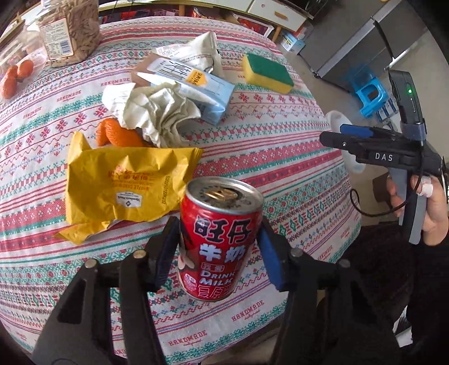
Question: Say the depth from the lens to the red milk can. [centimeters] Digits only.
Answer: 8.5

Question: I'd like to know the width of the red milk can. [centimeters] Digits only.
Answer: 4.3

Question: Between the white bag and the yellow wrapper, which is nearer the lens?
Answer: yellow wrapper

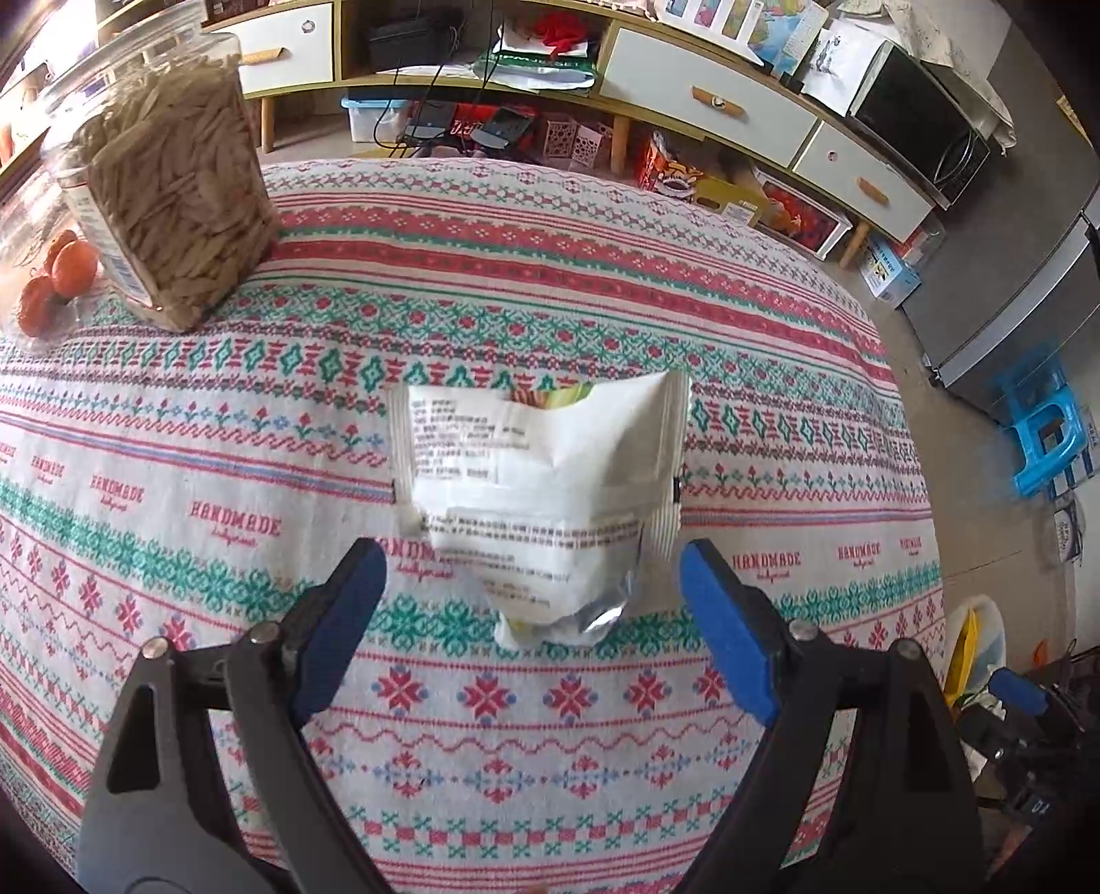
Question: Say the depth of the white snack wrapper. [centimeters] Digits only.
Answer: 11.3

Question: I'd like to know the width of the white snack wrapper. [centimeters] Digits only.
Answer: 9.1

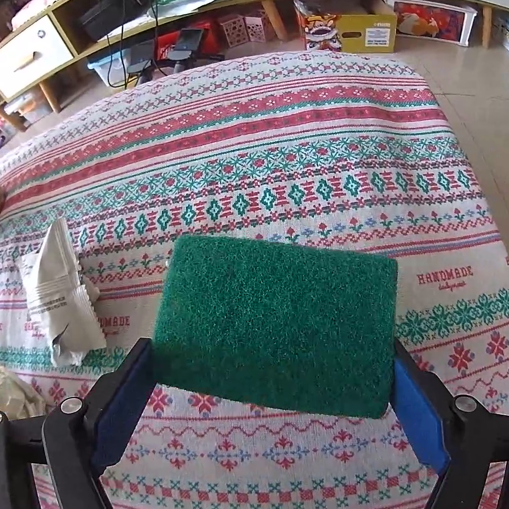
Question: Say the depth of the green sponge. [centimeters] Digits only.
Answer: 10.4

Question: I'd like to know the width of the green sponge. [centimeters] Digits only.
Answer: 5.8

